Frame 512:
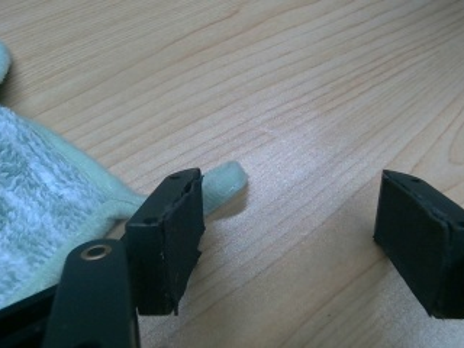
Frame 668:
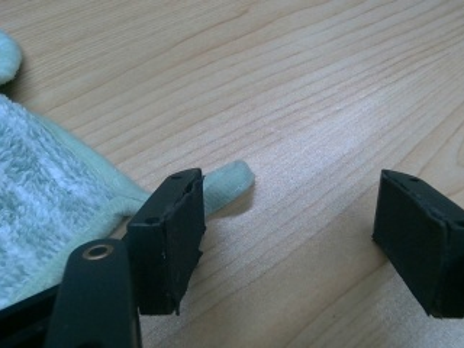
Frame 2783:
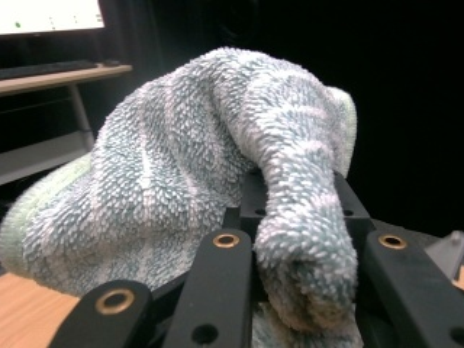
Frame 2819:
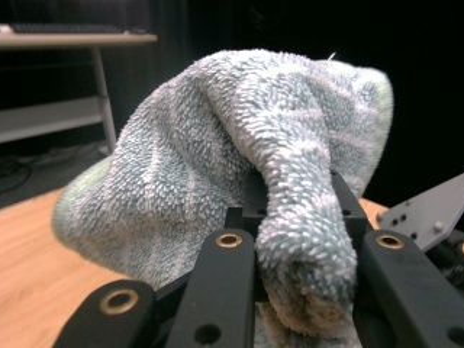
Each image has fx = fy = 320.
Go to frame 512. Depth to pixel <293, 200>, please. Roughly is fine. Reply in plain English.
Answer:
Depth: 11 cm.
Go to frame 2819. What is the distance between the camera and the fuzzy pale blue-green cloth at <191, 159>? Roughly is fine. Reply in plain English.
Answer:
Its depth is about 11 cm.
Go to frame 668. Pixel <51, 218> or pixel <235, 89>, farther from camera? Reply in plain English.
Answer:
Looks like pixel <235, 89>.
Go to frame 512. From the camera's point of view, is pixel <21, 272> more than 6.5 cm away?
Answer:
Yes
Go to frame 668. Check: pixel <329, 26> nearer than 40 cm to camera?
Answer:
Yes
